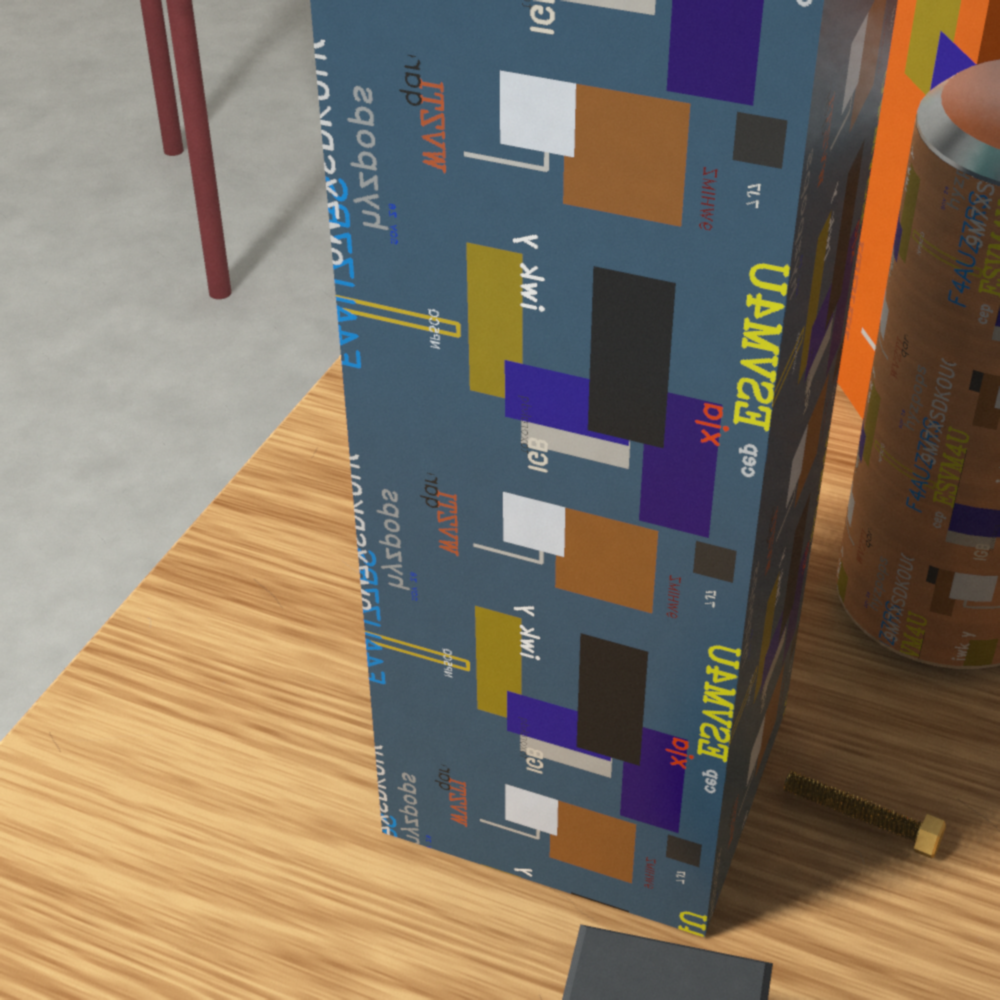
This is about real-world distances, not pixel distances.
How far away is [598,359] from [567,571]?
0.046 m

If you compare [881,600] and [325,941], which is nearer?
[325,941]

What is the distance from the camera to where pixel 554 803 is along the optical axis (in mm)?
321

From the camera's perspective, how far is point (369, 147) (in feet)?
0.788

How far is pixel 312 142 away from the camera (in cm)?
230.1

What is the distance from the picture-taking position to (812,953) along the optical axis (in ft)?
1.073

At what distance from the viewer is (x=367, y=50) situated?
9.06 inches

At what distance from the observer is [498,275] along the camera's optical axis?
24.6 centimetres

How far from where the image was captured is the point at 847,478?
0.441m

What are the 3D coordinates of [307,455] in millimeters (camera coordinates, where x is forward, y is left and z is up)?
(450, 53, 12)

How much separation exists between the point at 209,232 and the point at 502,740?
1697 millimetres

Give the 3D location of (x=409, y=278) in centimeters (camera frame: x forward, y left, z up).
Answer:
(25.3, 1.4, 3.4)

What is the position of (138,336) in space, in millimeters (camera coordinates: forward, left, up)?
(1938, 431, 195)

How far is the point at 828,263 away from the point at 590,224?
4.9cm

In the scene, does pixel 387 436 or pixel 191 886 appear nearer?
pixel 387 436

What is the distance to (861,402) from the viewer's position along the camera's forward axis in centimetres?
45.8

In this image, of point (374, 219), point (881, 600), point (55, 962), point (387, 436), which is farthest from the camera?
point (881, 600)

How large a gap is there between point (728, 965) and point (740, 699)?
4.6cm

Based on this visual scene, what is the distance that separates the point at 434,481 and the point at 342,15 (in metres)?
0.083

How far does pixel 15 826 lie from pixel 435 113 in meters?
0.199

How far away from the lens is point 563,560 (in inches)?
10.95

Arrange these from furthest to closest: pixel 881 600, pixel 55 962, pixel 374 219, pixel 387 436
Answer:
1. pixel 881 600
2. pixel 55 962
3. pixel 387 436
4. pixel 374 219

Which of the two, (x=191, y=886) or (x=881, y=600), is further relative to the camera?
(x=881, y=600)
